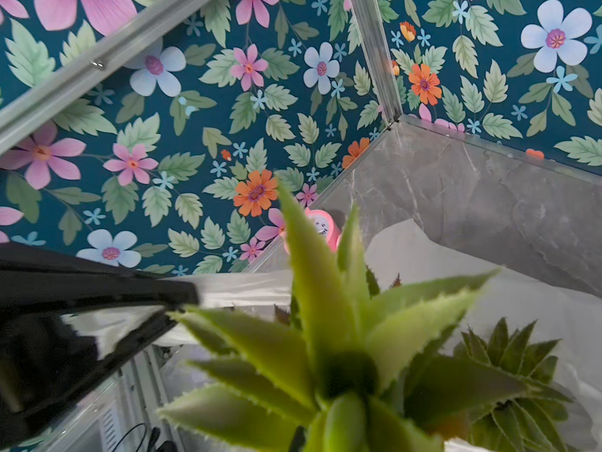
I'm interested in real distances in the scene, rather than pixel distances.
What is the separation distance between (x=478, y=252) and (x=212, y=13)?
0.537m

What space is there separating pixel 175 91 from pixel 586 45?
0.581 m

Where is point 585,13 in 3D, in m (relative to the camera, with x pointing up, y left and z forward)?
(0.237, -0.339, 0.332)

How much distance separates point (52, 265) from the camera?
146 mm

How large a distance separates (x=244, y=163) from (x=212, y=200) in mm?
92

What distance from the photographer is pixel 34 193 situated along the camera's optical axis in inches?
19.42

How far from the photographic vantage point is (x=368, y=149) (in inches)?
27.83

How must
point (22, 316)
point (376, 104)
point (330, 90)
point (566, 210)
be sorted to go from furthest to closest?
point (376, 104), point (330, 90), point (566, 210), point (22, 316)

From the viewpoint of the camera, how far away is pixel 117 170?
532mm

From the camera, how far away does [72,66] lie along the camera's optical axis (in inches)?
16.89

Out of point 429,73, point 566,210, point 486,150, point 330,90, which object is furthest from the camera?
point 330,90

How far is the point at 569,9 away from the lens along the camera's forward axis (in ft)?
1.126

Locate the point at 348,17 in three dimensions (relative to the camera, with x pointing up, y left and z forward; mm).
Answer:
(386, -99, 619)

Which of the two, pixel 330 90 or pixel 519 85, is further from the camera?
pixel 330 90

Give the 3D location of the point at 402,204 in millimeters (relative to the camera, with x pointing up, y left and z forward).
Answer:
(39, -199, 572)

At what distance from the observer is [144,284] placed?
156mm

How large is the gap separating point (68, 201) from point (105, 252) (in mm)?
97

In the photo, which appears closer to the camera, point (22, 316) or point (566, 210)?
point (22, 316)

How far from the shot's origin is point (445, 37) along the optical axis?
51.3cm

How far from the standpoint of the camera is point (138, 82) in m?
0.496

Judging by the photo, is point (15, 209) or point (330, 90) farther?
point (330, 90)

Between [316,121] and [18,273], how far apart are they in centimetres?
60.9

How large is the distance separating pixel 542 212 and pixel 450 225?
0.135m
